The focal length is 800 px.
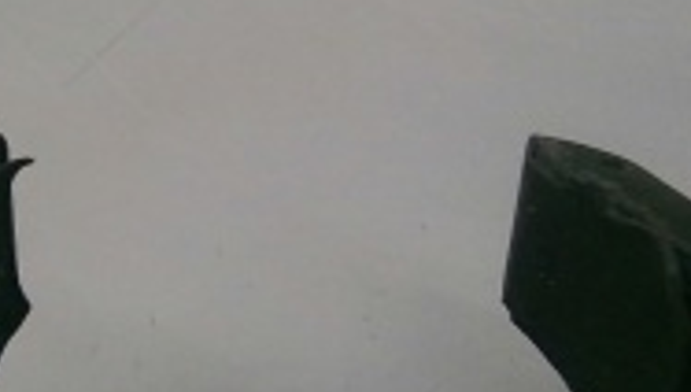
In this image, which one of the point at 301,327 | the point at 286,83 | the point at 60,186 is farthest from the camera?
the point at 286,83

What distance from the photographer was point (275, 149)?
0.682 feet

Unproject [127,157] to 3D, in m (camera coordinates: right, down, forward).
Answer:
(-0.058, -0.010, 0.207)

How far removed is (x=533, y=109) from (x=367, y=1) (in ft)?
0.226

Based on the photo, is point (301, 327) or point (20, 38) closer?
point (301, 327)

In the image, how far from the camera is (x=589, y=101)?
8.60 inches

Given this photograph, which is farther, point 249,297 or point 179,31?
point 179,31

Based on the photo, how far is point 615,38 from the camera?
9.34 inches

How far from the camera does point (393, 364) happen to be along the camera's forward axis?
0.162 m

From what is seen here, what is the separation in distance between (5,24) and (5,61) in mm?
24

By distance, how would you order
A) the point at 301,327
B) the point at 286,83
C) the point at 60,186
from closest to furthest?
the point at 301,327
the point at 60,186
the point at 286,83

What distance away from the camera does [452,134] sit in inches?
8.28

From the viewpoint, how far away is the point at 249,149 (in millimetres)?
208

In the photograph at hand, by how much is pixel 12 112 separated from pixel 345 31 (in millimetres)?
102

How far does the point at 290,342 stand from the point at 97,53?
126 mm

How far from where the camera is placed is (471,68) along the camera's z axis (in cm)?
22.9

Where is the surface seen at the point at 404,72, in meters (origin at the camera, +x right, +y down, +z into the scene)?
(0.015, -0.035, 0.230)

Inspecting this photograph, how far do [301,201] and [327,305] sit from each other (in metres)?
0.031

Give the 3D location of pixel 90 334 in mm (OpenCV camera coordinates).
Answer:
(-55, 30, 166)

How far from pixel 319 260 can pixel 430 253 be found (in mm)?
24

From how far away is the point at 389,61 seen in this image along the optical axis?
0.767 ft

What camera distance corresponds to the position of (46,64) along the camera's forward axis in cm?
23.9

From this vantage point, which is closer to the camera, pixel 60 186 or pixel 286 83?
pixel 60 186
